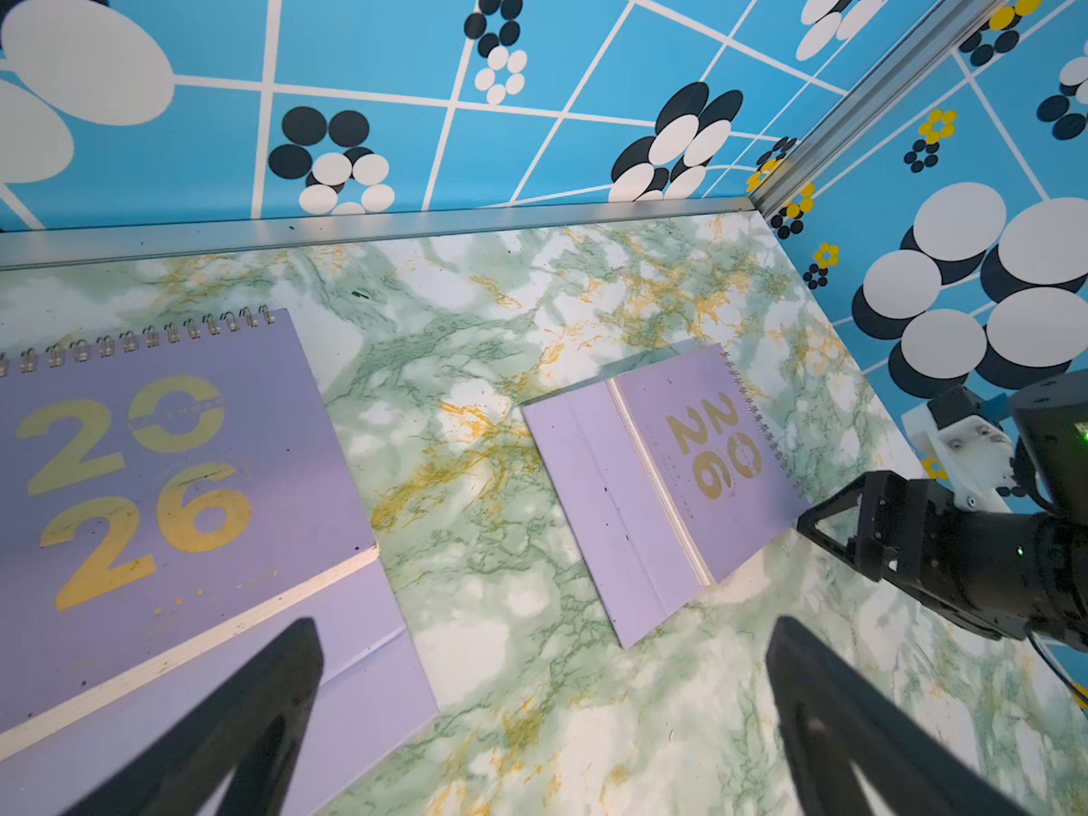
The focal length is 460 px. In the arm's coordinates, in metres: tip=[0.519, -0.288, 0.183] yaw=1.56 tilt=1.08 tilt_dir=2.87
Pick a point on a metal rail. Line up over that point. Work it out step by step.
Metal rail: pixel (356, 230)
Where the gripper would land: (390, 666)
Gap right in the image ≈ -0.063 m
Gap up in the image ≈ 0.256 m
Image right, in the arm's axes = (cos(yaw), sin(yaw)) = (cos(1.56), sin(1.56)) = (0.011, 1.000)
Image up, in the arm's axes = (-sin(yaw), cos(yaw)) = (-1.000, 0.011)
Move = gap right × image right + gap up × image up = -0.063 × (0.011, 1.000) + 0.256 × (-1.000, 0.011) = (-0.257, -0.060) m
New position = tip + move = (0.519, -0.288) + (-0.257, -0.060) = (0.262, -0.348) m
Length of the move = √((-0.257)² + (-0.060)²) = 0.264 m
Lined up already (within 0.02 m)? 0.264 ≥ 0.02, so no
